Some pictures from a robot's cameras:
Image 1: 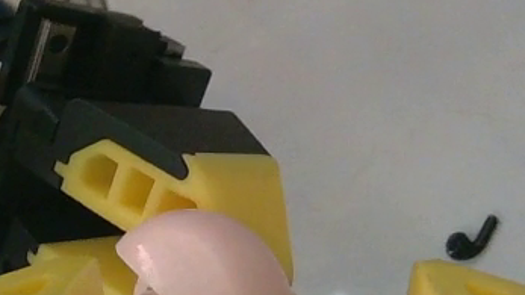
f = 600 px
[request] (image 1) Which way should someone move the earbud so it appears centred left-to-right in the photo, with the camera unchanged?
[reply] left
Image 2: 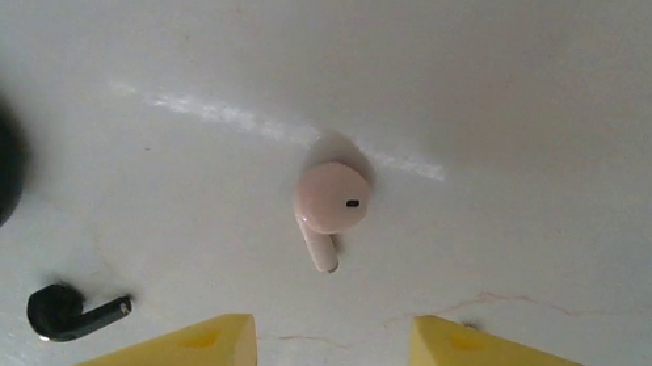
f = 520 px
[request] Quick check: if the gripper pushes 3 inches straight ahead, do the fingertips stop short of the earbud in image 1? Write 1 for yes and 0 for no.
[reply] 1
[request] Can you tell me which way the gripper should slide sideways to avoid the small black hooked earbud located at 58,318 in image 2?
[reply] right
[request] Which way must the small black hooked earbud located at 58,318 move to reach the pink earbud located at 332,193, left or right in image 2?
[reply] right
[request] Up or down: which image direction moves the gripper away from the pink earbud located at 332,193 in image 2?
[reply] down
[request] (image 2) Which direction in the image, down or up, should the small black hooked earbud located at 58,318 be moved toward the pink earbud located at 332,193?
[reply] up
